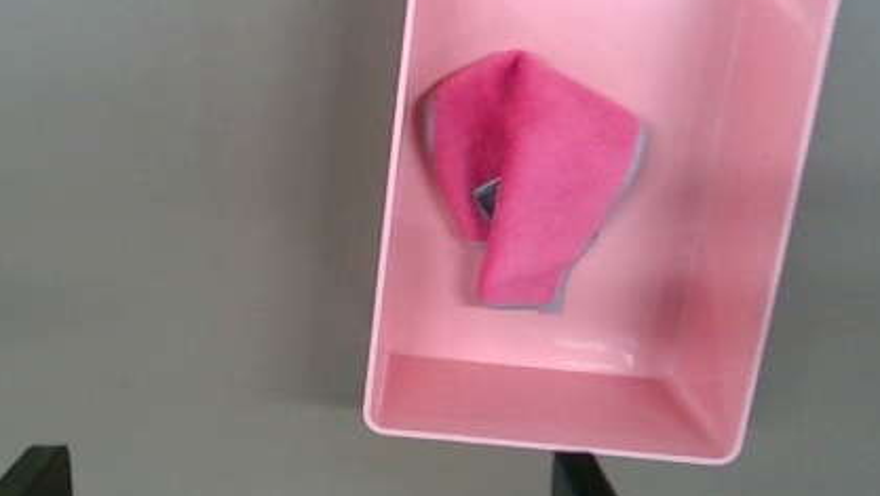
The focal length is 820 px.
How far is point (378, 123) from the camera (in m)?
0.57
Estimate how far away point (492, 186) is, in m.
0.56
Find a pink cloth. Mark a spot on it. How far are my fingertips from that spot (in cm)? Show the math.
Where the fingertips would meet: at (320, 469), depth ≈ 16.4 cm
Pink cloth: at (534, 153), depth ≈ 53.7 cm
Forward = object depth − fingertip depth = 53.7 − 16.4 = 37.3 cm
Right of the fingertips ≈ 11.6 cm
Down from the fingertips ≈ -7.2 cm
Total distance = √(forward² + right² + down²) = √(37.3² + 11.6² + (-7.2)²) = 39.7 cm
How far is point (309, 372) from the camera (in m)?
0.61
